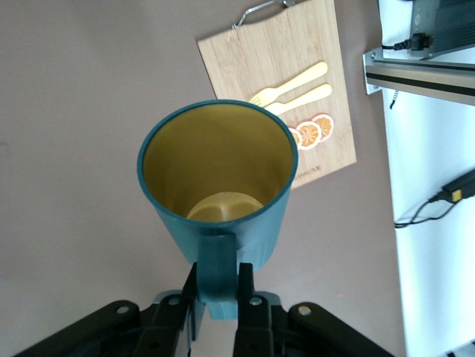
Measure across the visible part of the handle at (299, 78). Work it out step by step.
Actual size ≈ 9.7 cm
Endpoints: (279, 89), (327, 65)
Size in the image = sqrt((327 - 279)^2 + (89 - 65)^2) = 54 px
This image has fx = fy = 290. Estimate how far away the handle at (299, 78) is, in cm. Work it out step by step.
Depth = focal length * actual size / size in the image = 290 * 9.7 / 54 = 52.1 cm
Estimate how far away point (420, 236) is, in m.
0.812
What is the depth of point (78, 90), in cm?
45.9
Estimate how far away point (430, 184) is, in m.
0.737
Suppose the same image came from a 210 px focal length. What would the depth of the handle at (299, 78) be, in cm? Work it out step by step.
Depth = focal length * actual size / size in the image = 210 * 9.7 / 54 = 37.7 cm
